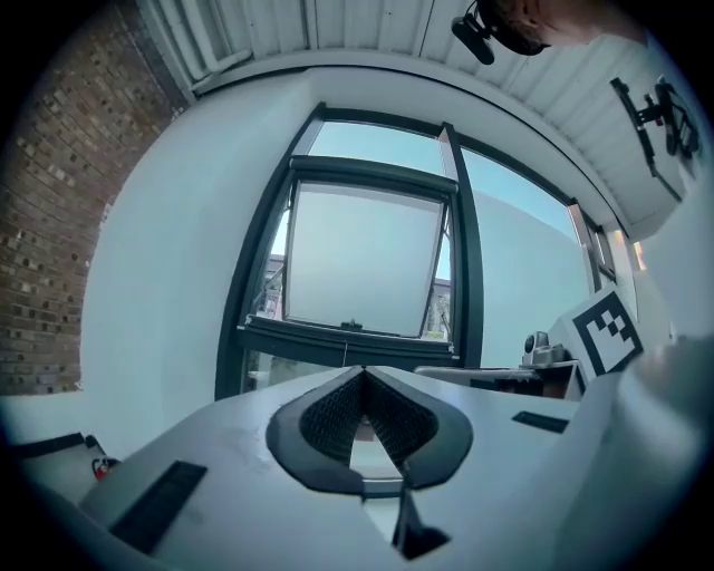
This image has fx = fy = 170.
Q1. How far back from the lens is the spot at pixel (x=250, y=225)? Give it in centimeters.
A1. Maybe 58.2 centimeters.

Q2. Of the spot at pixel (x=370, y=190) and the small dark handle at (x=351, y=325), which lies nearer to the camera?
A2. Pretty sure it's the spot at pixel (x=370, y=190).

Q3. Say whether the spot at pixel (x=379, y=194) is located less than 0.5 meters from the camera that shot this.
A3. no

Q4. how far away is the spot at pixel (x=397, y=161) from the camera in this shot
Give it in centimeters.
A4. I'd estimate 83.1 centimeters.

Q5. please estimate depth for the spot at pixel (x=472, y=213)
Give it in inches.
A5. Approximately 25.8 inches.

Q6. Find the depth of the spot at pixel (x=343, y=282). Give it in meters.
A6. Looks like 0.888 meters.

